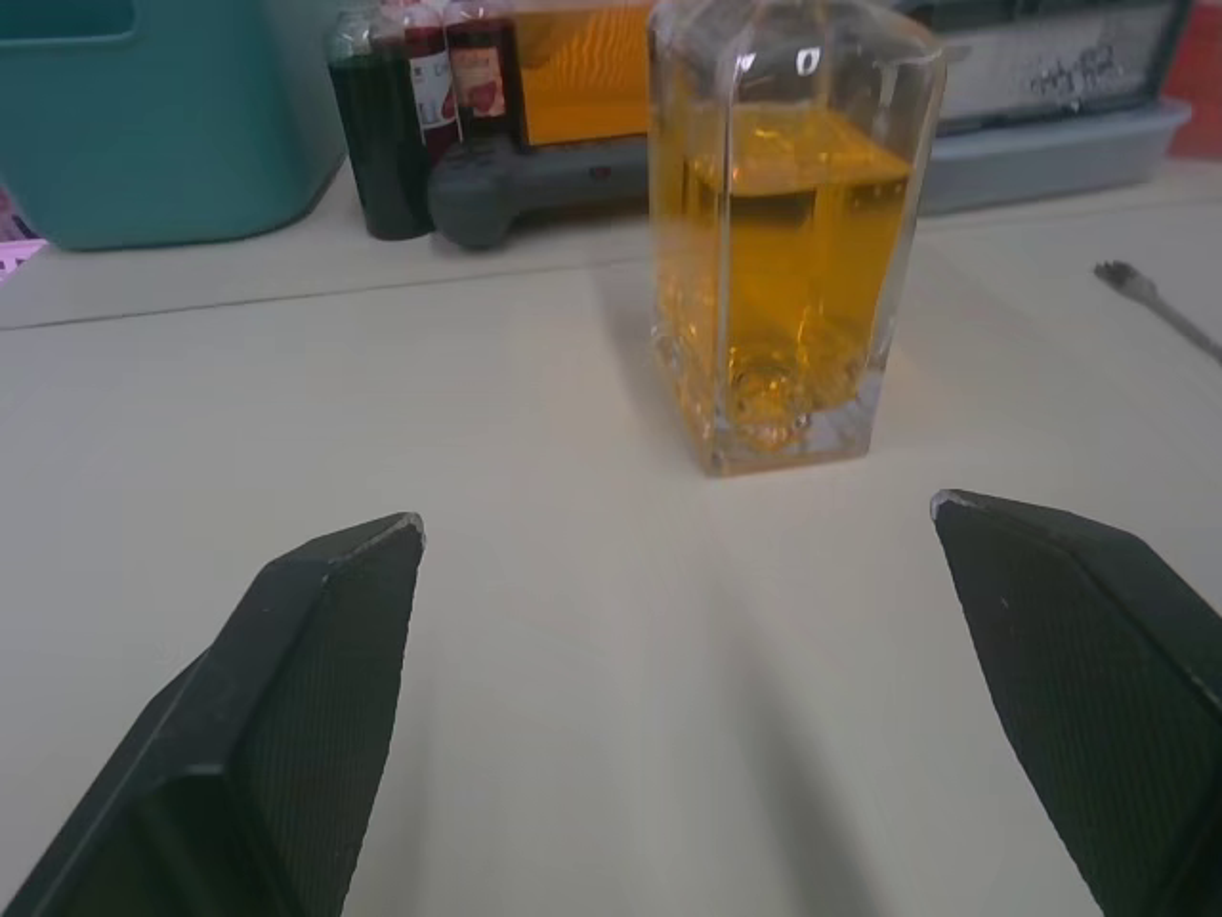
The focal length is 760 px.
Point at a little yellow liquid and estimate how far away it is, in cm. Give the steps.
Position in the image: (791, 239)
Edge pixels: (737, 437), (787, 105)
Size in pixels = √((787 − 737)² + (437 − 105)²) = 336 px
True size ≈ 8.9 cm
Distance = focal length × true size ÷ size in pixels = 760 × 8.9 ÷ 336 = 20.1 cm
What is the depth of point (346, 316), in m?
0.314
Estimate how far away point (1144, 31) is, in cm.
36.5
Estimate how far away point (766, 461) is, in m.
0.223
